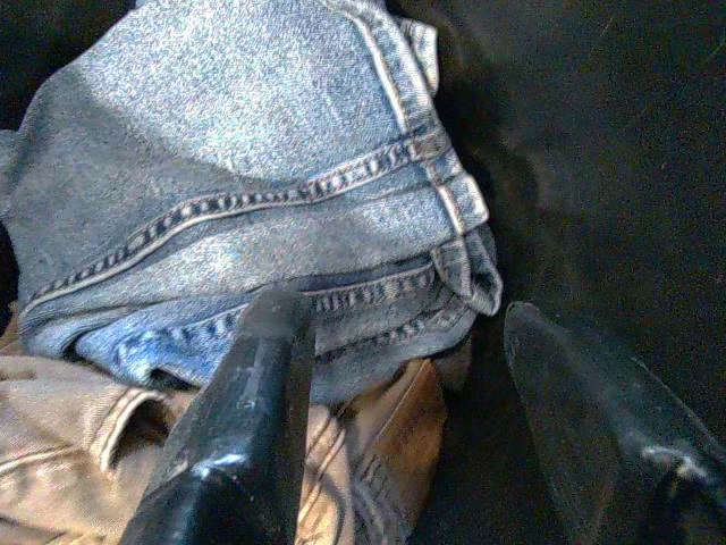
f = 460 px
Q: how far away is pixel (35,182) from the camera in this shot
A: 17.6 centimetres
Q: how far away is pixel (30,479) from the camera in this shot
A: 13.2 centimetres
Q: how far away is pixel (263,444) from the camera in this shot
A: 5.8 centimetres
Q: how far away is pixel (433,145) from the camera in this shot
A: 17.0 centimetres
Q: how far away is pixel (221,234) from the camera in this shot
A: 15.7 centimetres
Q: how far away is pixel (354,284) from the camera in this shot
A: 16.7 centimetres
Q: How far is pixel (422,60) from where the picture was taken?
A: 16.6 centimetres
